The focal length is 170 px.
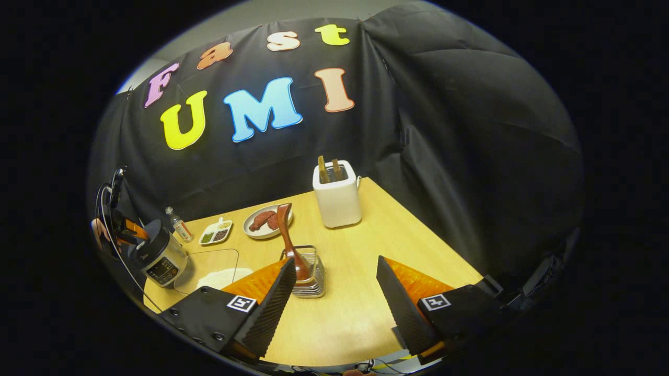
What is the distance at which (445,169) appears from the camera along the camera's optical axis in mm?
686

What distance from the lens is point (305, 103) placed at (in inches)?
29.55

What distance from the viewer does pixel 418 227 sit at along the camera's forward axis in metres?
0.432

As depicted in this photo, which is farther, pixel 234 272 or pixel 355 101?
pixel 355 101

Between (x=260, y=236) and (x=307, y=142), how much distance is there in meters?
0.582

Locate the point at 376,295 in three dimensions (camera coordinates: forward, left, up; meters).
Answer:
(0.269, -0.085, -0.239)

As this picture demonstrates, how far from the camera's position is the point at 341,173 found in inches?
18.91

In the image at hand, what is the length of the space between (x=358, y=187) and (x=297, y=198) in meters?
0.297

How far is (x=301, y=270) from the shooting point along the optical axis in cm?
27.6

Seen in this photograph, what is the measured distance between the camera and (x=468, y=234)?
23.07 inches

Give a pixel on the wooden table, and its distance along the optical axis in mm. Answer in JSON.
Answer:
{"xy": [397, 245], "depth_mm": 391}

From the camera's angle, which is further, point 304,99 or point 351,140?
point 351,140

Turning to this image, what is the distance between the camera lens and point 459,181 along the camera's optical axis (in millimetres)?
615

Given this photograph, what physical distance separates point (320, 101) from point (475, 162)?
2.726 feet

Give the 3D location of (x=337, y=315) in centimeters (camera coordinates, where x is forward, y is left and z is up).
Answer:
(23.9, -0.6, -27.1)

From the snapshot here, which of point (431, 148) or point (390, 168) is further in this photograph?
point (390, 168)

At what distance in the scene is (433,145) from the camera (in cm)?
70.9

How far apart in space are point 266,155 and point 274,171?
10.1cm
